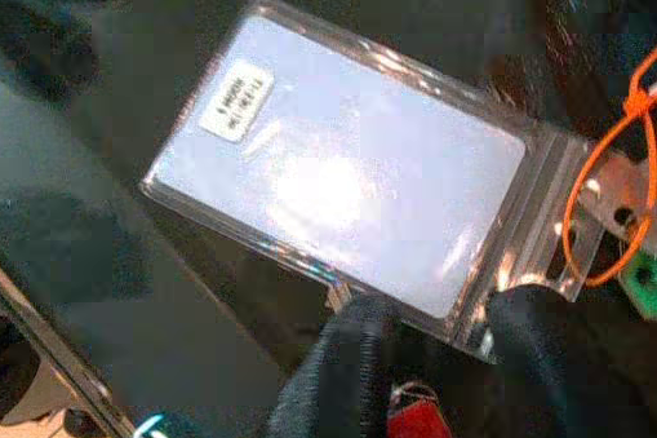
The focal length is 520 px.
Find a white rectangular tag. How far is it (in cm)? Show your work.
Position in the image: (244, 87)
Edges: (218, 135), (256, 66)
Size in pixels = sqrt((256 - 218)**2 + (135 - 66)**2) = 79 px
Real size ~ 2.1 cm
Depth = focal length * real size / size in pixels = 520 * 2.1 / 79 = 13.8 cm
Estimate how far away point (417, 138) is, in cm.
13.0
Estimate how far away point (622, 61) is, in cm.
14.2
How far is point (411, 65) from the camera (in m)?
0.139
